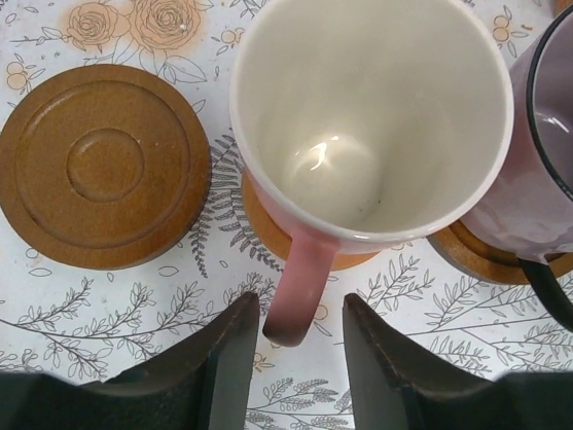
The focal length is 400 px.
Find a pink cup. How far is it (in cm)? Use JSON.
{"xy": [371, 118], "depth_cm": 17.4}
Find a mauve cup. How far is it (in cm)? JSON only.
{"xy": [561, 195], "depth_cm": 12.7}
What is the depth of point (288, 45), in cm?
12.7
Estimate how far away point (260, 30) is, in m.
0.11
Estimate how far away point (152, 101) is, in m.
0.21
